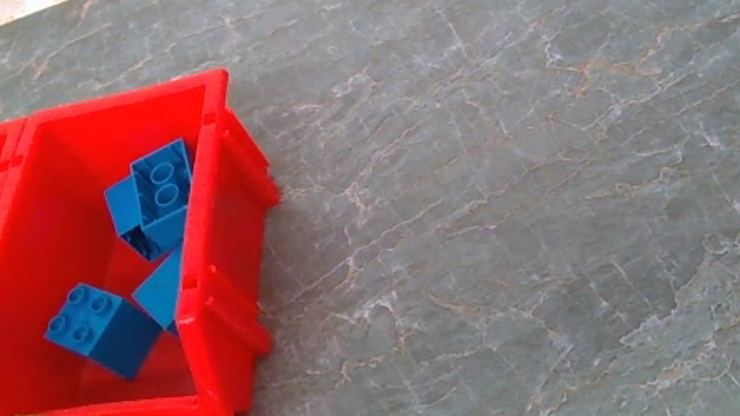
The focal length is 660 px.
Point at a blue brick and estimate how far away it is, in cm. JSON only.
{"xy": [99, 326], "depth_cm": 31.6}
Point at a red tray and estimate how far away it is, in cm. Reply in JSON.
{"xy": [35, 176], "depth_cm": 34.3}
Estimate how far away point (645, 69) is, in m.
0.36
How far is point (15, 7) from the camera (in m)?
0.58
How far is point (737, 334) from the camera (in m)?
0.28
